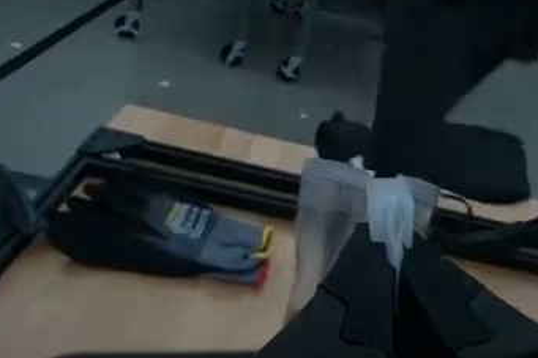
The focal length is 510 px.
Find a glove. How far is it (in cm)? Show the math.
Position in the image: (144, 231)
Edge pixels: (54, 216), (267, 245)
Size in pixels = sqrt((267 - 54)**2 + (245 - 216)**2) = 215 px
Real size ~ 21.7 cm
Distance from the camera = focal length * real size / size in pixels = 510 * 21.7 / 215 = 51.5 cm
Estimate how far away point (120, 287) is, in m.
0.480
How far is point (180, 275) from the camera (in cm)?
50.7
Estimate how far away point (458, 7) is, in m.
0.154
